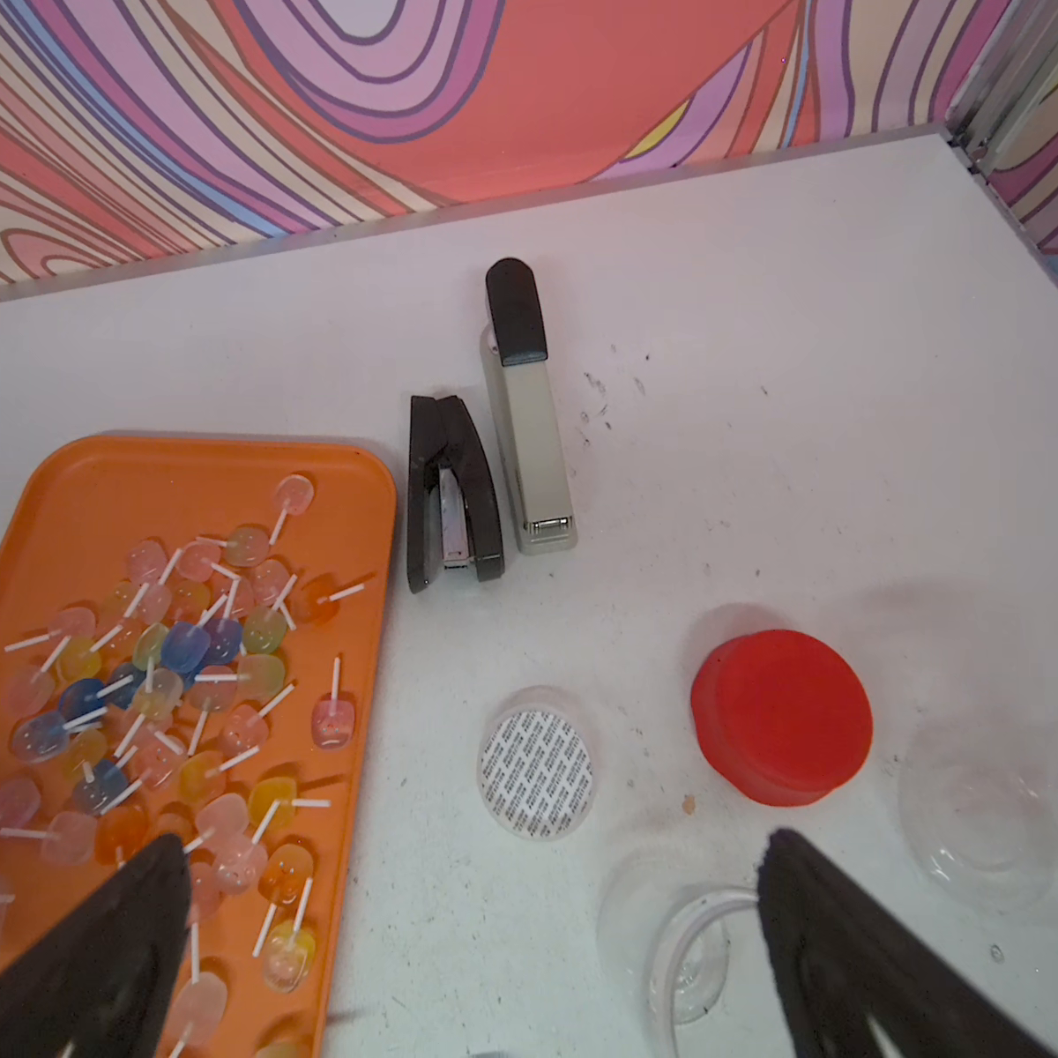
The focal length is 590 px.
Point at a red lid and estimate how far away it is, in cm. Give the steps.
Pixel: (780, 714)
Edge pixels: (705, 757), (856, 676)
Span in pixels = √((856 − 705)² + (757 − 676)²) = 171 px
Physical span ≈ 7.3 cm
Distance from the camera = focal length × physical span ÷ span in pixels = 590 × 7.3 ÷ 171 = 25.2 cm
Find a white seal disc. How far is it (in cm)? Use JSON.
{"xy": [536, 760], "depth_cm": 28.2}
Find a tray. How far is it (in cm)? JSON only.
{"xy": [102, 495], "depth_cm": 35.3}
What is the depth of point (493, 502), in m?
0.308
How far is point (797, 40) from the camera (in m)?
0.409
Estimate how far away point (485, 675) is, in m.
0.300
